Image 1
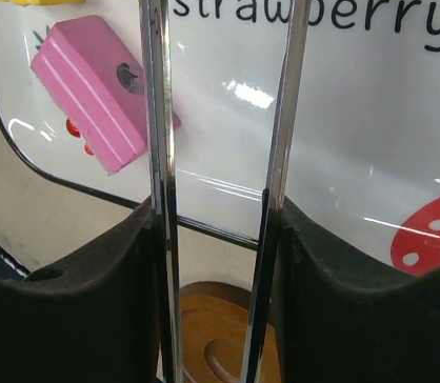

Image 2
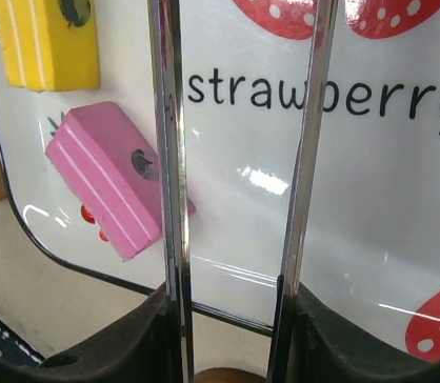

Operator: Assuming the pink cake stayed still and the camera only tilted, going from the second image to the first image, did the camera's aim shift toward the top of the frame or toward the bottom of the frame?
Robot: Toward the bottom of the frame.
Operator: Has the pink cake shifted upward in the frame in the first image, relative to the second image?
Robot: Yes.
